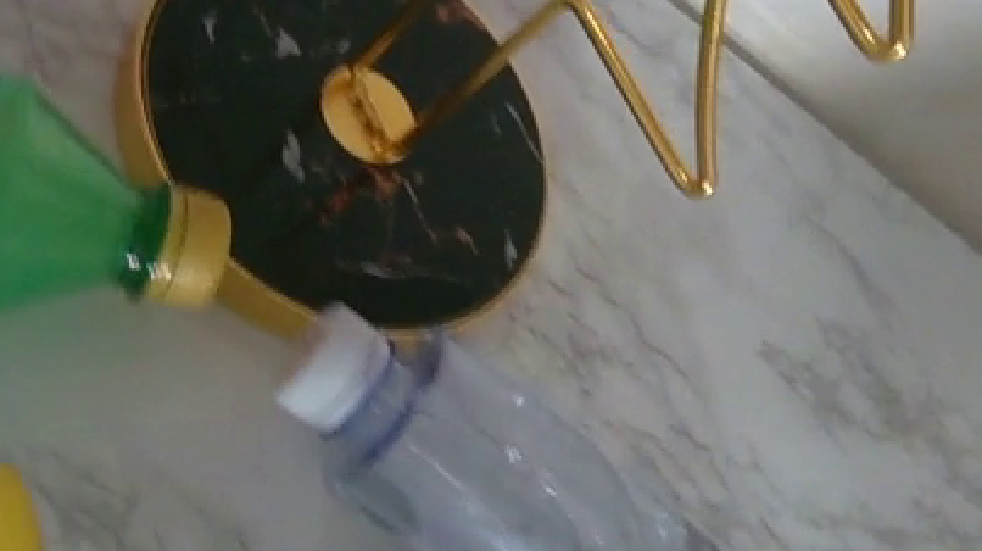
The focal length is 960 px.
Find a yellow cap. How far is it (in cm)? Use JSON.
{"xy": [193, 259], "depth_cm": 24.0}
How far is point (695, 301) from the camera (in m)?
0.420
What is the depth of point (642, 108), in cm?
24.7
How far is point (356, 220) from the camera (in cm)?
30.2
